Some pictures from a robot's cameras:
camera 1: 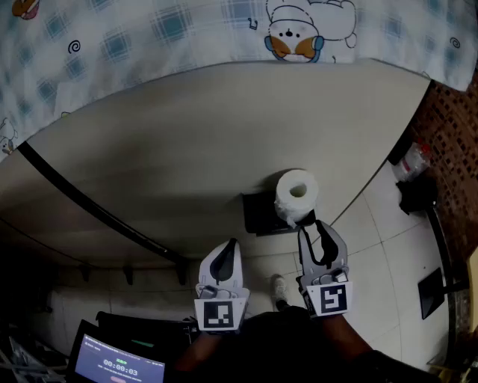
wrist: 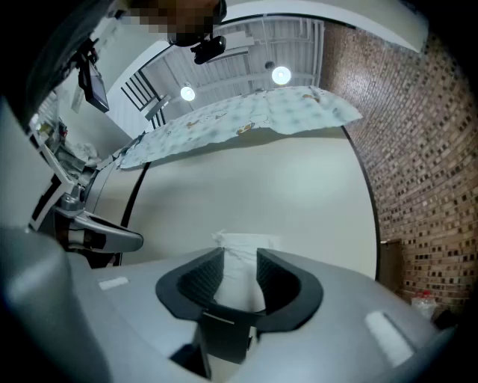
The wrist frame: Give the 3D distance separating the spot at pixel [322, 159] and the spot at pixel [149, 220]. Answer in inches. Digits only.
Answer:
22.6
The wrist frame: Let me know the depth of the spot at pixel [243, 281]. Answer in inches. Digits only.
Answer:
7.2
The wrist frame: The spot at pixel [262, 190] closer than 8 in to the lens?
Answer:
nope
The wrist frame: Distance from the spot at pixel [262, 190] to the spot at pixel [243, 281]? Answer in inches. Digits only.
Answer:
7.7
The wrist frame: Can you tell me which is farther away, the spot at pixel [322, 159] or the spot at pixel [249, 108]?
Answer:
spot at pixel [249, 108]
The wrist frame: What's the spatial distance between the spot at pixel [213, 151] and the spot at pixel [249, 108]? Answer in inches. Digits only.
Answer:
9.7
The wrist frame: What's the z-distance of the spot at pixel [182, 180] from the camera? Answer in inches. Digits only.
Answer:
14.3
